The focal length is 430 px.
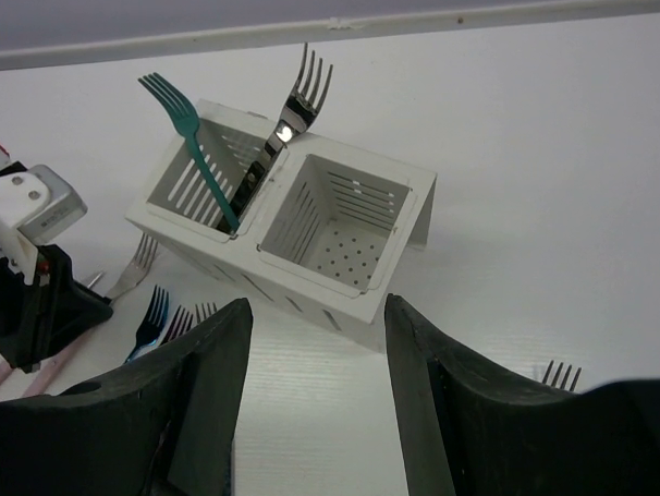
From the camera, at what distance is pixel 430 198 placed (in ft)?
0.979

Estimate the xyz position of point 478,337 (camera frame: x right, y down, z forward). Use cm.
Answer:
(12.4, 7.4, 35.6)

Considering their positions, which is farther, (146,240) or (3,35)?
(3,35)

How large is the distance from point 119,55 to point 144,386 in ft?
1.967

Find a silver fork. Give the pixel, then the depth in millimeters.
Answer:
[300, 91], 273 millimeters

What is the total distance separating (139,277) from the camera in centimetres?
42.6

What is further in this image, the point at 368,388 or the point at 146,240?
the point at 146,240

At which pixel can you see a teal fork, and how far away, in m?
[188, 123], 0.303 m

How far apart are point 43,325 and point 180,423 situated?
307 millimetres

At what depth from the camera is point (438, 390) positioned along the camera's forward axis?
75mm

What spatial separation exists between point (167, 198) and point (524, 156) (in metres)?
0.322

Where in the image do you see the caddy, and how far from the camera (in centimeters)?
(308, 282), 26.1 centimeters

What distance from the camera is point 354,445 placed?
343 millimetres

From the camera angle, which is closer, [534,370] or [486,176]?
[534,370]

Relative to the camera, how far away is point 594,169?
1.285 ft

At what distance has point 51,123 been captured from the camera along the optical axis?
0.516m

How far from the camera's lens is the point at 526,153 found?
408mm

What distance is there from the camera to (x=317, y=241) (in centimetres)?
38.0

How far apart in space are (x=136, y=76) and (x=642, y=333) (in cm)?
58.5

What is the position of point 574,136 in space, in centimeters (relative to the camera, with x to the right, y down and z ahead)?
(23.3, -10.6, 40.6)
